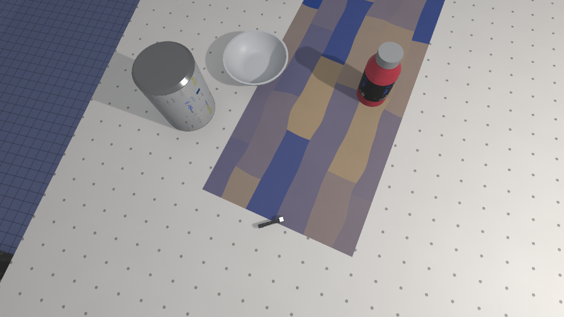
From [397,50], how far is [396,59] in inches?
0.50

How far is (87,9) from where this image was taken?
1.467 m

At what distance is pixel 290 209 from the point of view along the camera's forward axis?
0.409m

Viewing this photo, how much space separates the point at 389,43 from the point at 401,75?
109mm

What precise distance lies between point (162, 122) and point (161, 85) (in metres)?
0.119

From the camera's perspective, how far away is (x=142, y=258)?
0.395 metres

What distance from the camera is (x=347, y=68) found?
47.4 centimetres

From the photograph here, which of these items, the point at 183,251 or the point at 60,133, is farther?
the point at 60,133

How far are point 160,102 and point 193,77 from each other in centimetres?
4.9

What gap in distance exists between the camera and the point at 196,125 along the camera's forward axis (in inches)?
17.07

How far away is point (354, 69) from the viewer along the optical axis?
47.4 centimetres

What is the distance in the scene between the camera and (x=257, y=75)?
0.471 m

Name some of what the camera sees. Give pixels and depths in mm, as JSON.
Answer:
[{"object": "can", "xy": [174, 85], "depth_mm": 348}, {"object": "bottle", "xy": [380, 74], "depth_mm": 384}, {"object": "bolt", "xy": [272, 222], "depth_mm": 397}, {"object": "bowl", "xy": [255, 57], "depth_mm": 482}]

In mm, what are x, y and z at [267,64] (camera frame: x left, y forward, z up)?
(22, 477, 145)

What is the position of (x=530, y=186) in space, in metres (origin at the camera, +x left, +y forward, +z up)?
(-0.328, 0.408, -0.037)

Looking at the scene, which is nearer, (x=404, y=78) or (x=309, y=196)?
(x=309, y=196)

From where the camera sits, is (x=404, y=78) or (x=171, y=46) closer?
(x=171, y=46)

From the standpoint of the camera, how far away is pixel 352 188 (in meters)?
0.415
